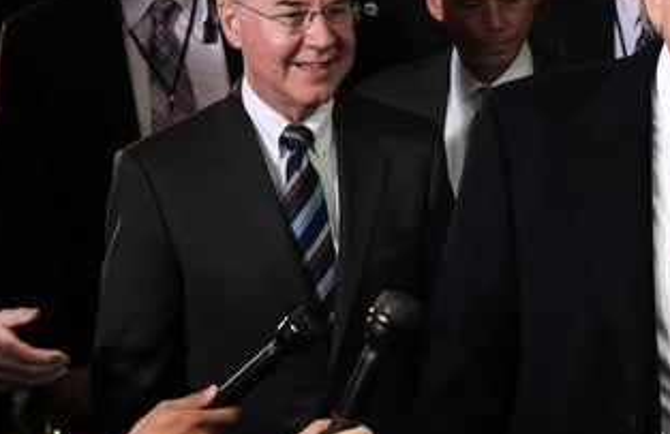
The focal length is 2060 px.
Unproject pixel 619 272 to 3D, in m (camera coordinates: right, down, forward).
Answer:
(0.33, 0.07, 2.40)

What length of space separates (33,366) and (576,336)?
0.85 m

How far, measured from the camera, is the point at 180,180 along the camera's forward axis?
2.92 metres

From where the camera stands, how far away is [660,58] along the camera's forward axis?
2.52 meters

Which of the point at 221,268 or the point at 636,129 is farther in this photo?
the point at 221,268

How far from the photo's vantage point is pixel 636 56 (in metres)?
2.54

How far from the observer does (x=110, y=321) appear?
290 cm

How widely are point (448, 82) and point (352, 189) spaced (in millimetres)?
701

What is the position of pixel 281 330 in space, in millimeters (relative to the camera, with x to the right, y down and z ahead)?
(-61, 130, 2366)

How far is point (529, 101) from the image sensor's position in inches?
99.5

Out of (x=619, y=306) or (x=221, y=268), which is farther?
(x=221, y=268)

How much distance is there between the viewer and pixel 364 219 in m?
2.92

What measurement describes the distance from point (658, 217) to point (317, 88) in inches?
27.2

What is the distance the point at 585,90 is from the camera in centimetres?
252

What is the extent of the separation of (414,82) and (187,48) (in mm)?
505

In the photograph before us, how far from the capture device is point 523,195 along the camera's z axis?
8.19 ft

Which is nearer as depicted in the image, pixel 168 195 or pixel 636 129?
pixel 636 129

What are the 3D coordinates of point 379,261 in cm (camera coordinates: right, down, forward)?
(6, 6, 291)

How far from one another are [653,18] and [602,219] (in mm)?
264

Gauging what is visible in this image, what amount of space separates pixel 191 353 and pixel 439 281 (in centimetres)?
50

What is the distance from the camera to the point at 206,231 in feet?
9.51
